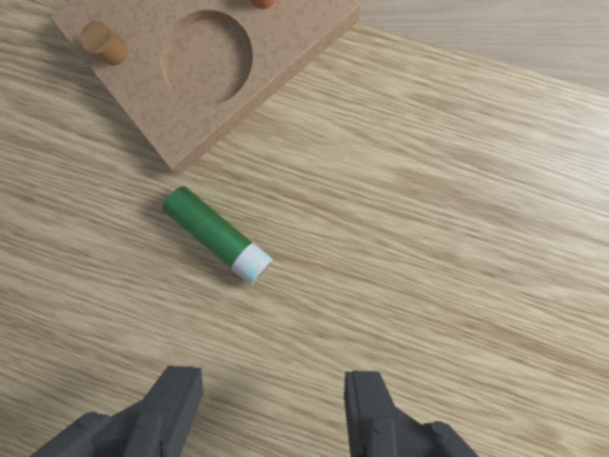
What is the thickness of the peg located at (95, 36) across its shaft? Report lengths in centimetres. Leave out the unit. 1.3
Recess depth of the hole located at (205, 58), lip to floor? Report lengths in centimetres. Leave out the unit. 0.6
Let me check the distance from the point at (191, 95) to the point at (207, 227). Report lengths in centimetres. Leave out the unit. 5.8
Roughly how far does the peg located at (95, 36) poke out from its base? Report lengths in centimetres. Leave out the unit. 1.2
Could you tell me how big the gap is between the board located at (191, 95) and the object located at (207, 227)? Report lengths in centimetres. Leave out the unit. 0.8
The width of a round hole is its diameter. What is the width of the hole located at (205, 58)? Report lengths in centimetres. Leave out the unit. 4.0
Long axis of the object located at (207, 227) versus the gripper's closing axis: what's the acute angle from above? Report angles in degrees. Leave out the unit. 38
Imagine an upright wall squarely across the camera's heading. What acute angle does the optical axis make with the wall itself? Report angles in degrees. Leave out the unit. 5
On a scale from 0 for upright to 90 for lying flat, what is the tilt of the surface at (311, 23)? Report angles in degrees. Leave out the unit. 90
